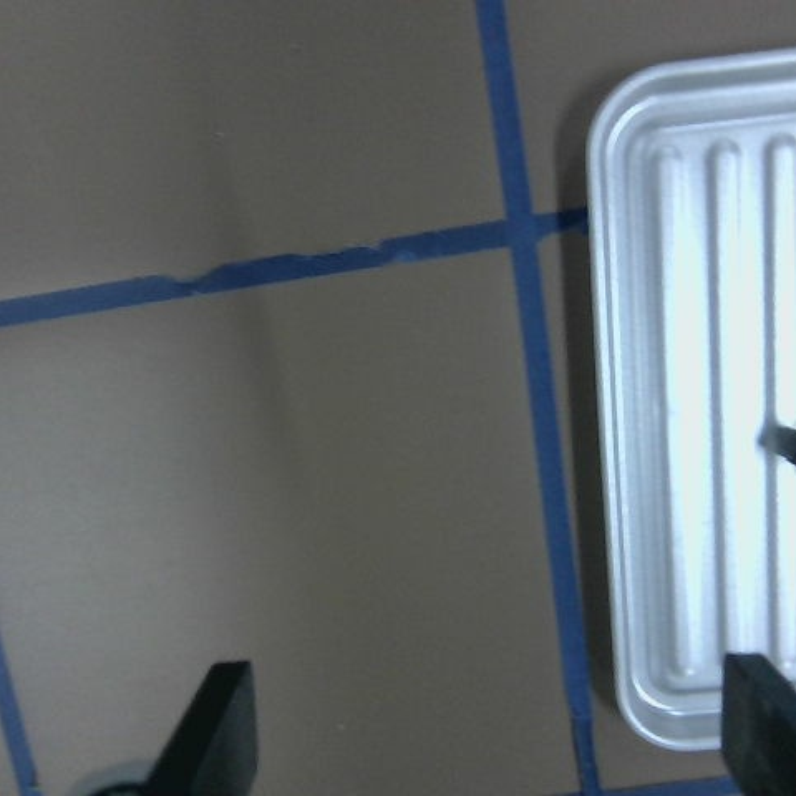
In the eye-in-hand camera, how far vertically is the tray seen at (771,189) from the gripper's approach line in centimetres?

Should be 11.9cm up.

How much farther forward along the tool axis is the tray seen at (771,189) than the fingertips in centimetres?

I'd say 13.4cm.

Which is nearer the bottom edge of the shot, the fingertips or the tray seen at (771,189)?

The fingertips are nearer the bottom of the shot than the tray seen at (771,189).

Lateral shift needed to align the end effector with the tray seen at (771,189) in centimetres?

Something like 11.3cm to the right.

